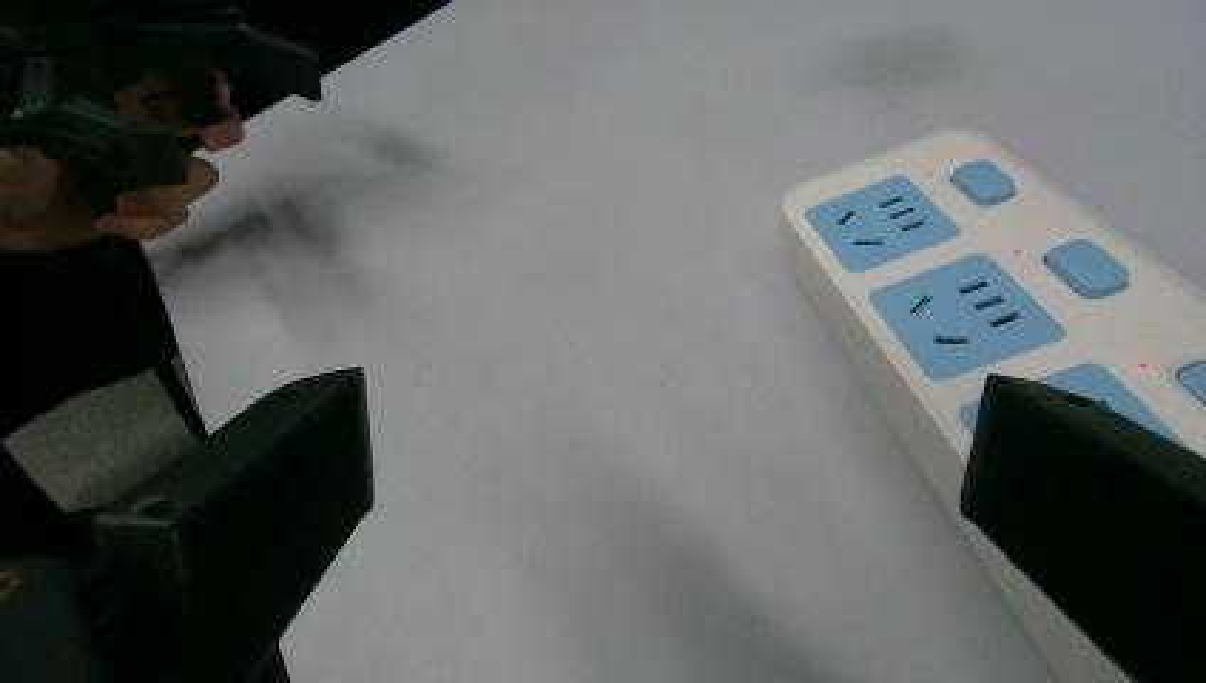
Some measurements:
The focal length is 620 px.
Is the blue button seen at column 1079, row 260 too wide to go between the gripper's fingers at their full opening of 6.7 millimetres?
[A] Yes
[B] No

[A] Yes

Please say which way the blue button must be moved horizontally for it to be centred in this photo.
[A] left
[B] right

[A] left

